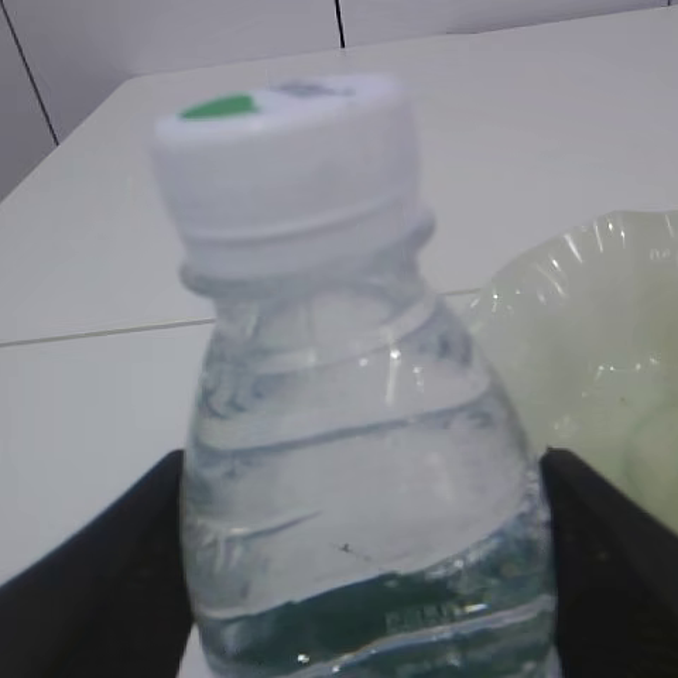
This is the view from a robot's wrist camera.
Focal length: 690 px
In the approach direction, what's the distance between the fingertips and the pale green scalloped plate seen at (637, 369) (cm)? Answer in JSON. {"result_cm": 17}
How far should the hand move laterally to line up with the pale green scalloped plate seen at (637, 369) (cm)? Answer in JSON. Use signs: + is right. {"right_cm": 11}
